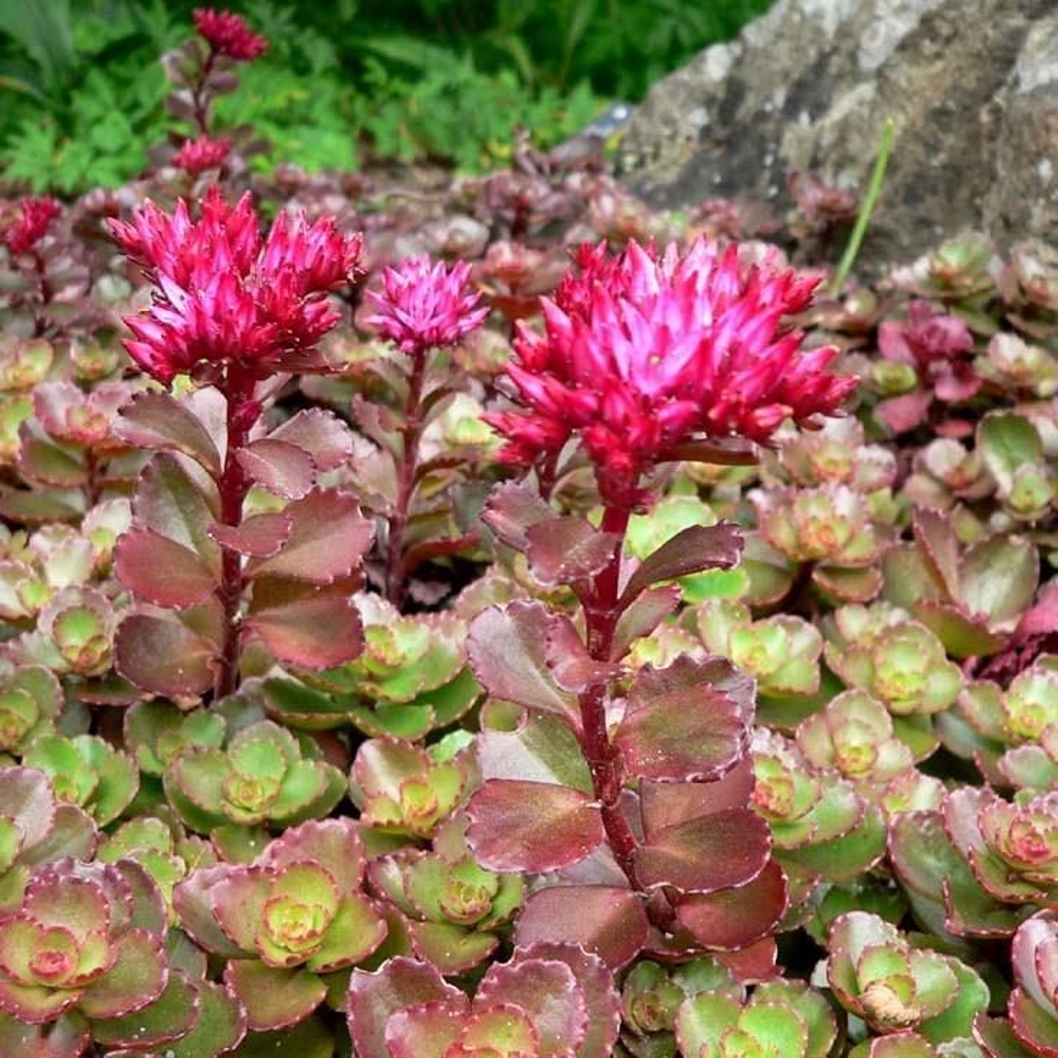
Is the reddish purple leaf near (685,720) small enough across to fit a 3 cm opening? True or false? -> true
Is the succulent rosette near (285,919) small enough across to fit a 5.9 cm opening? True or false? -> true
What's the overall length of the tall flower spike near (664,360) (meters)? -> 0.049 m
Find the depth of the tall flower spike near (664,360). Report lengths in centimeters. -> 26.0 cm
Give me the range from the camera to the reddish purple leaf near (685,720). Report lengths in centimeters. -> 27.8 cm
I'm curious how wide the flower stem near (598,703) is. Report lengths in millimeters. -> 3 mm
